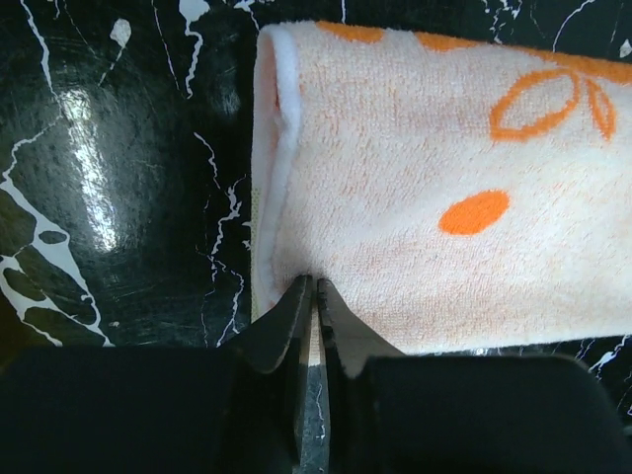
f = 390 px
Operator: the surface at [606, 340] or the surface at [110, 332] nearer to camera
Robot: surface at [110, 332]
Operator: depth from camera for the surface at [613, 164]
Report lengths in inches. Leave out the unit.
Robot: 6.3
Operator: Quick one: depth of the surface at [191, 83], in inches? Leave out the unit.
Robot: 4.5
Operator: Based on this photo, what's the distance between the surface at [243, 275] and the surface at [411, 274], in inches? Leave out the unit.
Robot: 2.6
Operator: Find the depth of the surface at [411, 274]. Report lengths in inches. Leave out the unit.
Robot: 6.2
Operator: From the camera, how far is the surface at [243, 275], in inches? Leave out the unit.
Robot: 5.8
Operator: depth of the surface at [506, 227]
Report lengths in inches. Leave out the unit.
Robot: 6.4
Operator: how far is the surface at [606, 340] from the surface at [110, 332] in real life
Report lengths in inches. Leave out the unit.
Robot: 10.9
